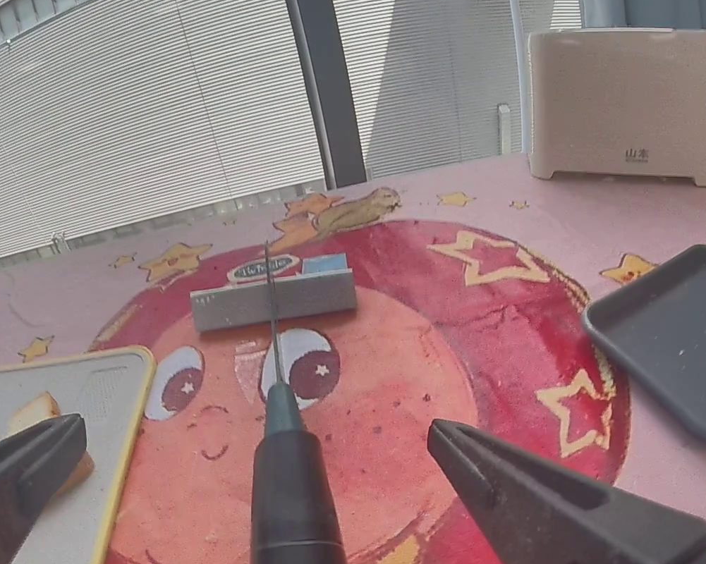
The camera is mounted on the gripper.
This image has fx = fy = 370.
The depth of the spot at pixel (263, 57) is 70.2 centimeters.
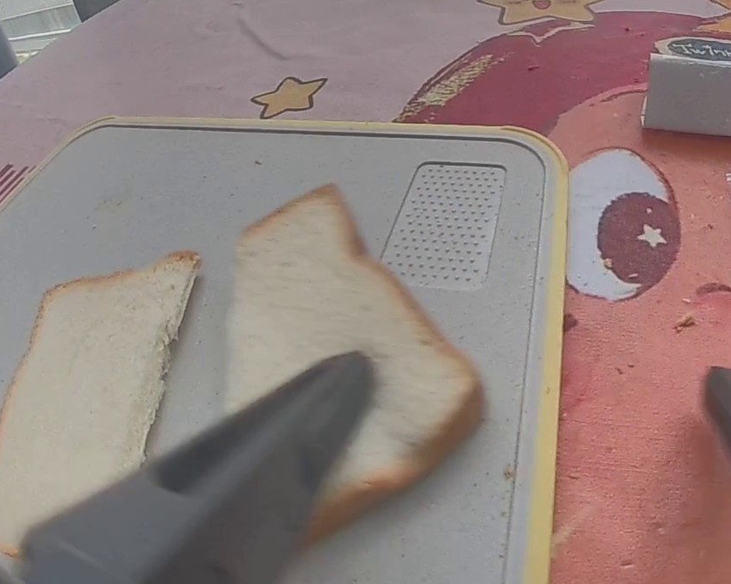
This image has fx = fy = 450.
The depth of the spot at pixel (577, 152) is 14.3 centimeters.
